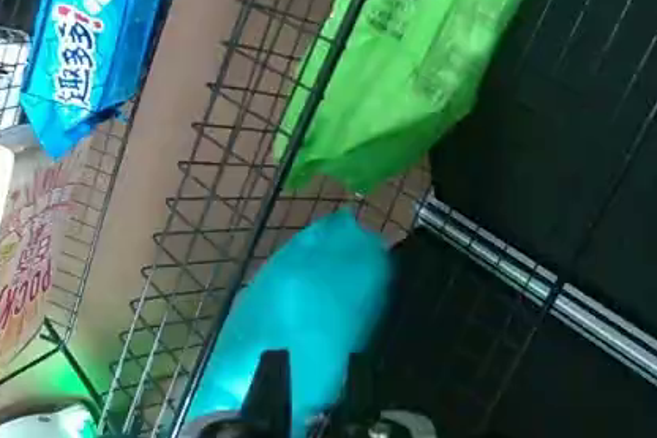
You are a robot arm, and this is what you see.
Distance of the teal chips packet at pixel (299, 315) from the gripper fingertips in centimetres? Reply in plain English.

roughly 6.9cm

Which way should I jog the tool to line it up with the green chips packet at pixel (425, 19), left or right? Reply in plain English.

I'd say right.

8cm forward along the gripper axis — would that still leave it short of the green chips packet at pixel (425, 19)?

Nope.

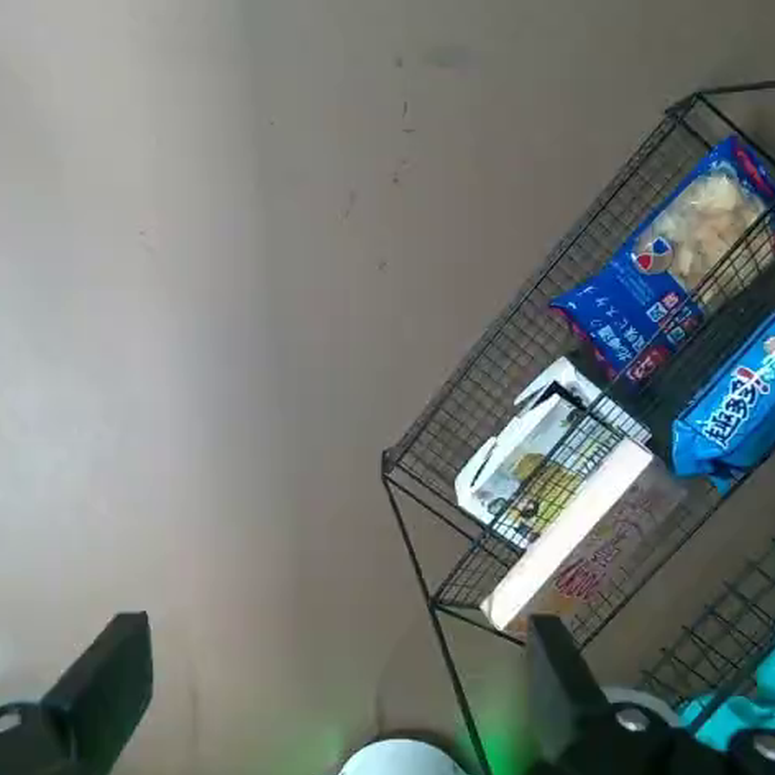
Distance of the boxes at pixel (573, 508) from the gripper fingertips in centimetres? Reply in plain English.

roughly 29.2cm

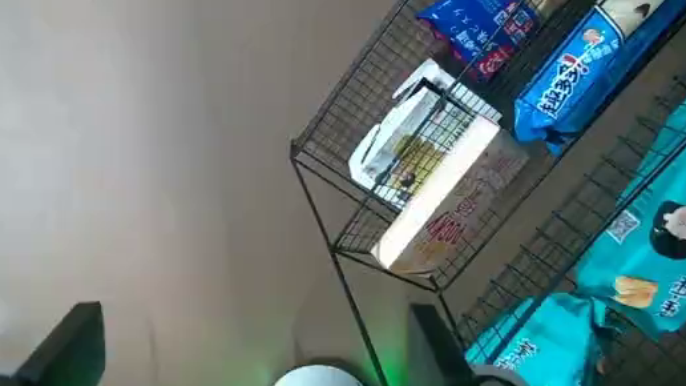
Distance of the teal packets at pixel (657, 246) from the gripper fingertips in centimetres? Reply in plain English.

roughly 20.3cm

